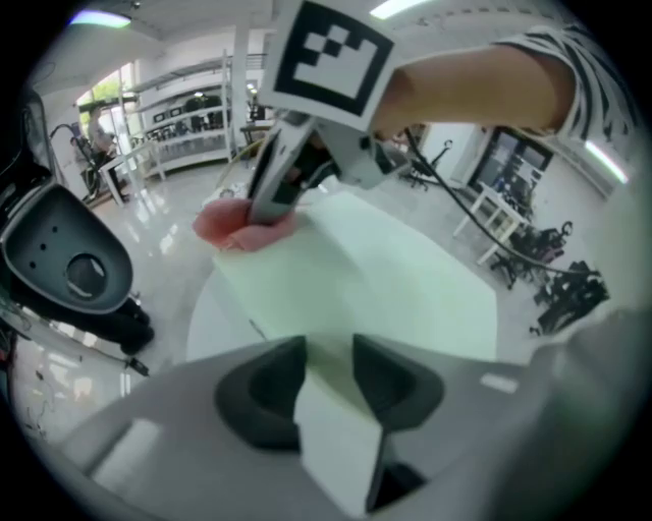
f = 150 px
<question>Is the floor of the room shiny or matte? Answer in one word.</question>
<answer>Shiny</answer>
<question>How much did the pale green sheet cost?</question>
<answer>Can't tell from the photo</answer>
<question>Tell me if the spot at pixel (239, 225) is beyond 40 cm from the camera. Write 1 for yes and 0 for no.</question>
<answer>0</answer>
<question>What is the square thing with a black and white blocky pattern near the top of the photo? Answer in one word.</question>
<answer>Marker</answer>
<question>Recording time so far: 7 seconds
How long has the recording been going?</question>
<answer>7 seconds</answer>
